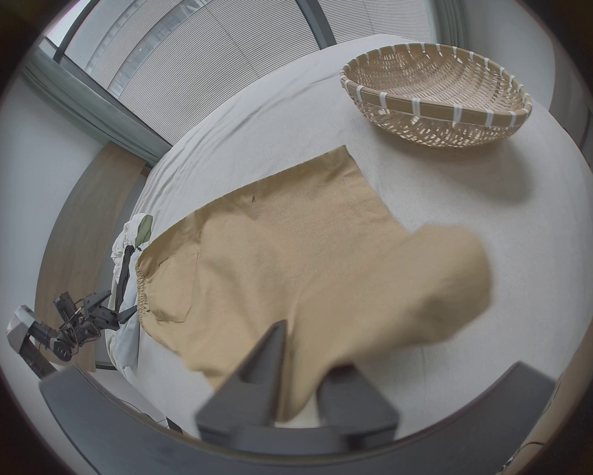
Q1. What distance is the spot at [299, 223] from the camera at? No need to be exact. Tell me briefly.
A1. Estimated at 18 cm.

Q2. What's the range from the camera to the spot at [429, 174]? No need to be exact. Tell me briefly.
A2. Roughly 14 cm.

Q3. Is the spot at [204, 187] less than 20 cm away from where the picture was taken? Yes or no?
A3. no

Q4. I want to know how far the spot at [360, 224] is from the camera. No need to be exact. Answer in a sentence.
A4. It's 15 cm away.

